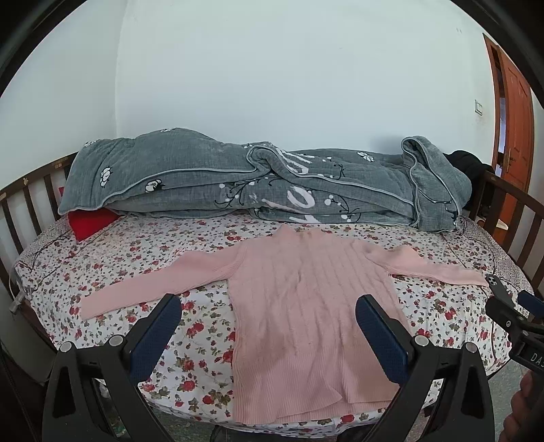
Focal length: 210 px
Question: Point to the red cushion, then give the depth in cm.
Answer: [90, 223], 62.6 cm

Question: Give a pixel on the pink ribbed long-sleeved sweater, and its distance along the optical axis in cm.
Answer: [306, 306], 37.4 cm

Question: Can you tell me whether the point at [290, 299] or the point at [322, 389] is closer to the camera?
Answer: The point at [322, 389].

Question: Estimate the true distance between the point at [256, 391] and the point at [278, 257].
Answer: 32.3 cm.

